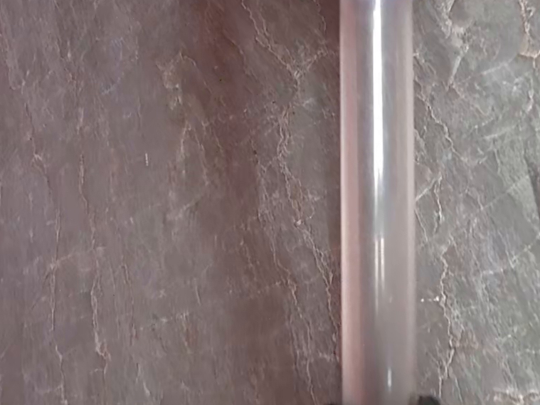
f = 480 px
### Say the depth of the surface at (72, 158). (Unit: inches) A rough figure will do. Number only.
13

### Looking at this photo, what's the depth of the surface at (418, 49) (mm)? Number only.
178

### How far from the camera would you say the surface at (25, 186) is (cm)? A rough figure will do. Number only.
36

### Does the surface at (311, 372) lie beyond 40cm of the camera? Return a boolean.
false

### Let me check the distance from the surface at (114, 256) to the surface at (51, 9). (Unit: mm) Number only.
170

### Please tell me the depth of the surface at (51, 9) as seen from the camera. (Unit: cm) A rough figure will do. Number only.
35

